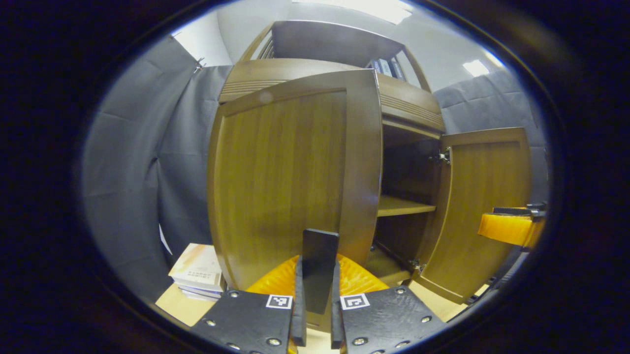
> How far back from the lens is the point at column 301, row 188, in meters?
0.173 m
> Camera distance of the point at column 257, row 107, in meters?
0.190 m
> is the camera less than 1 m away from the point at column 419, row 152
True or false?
True
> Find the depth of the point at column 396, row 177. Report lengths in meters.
0.591 m
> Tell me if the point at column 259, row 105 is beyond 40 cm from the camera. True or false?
False
